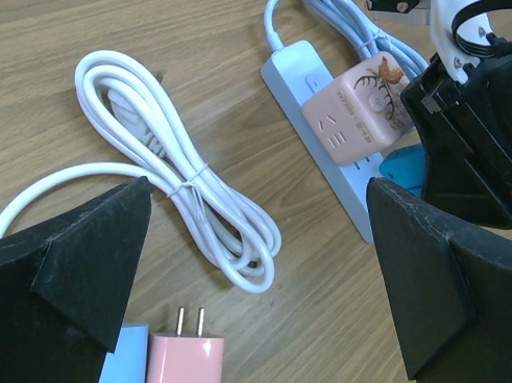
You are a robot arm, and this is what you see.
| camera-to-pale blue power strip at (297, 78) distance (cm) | 31.8 |
